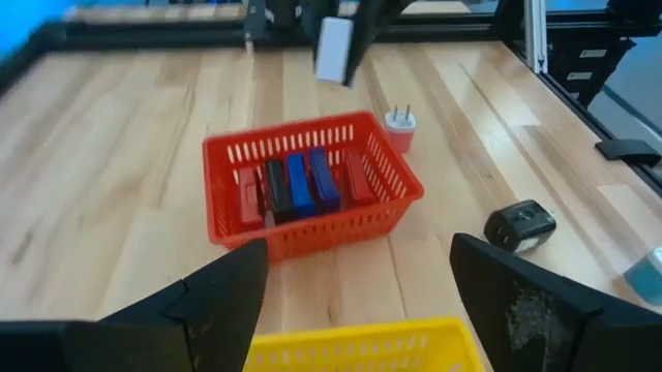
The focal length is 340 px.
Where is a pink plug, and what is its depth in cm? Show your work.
Pixel: (399, 126)
Edge pixels: (394, 106), (409, 150)
Span in pixels = sqrt((409 - 394)**2 + (150 - 106)**2) = 46 px
Actual span ~ 4.9 cm
Depth = focal length * actual span / span in pixels = 340 * 4.9 / 46 = 36.2 cm
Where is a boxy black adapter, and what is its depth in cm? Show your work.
Pixel: (521, 224)
Edge pixels: (511, 205), (526, 243)
Span in pixels = sqrt((526 - 511)**2 + (243 - 205)**2) = 41 px
Actual span ~ 3.2 cm
Depth = focal length * actual span / span in pixels = 340 * 3.2 / 41 = 26.5 cm
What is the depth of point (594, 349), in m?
0.06
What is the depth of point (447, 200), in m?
0.32
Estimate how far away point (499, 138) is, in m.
0.38
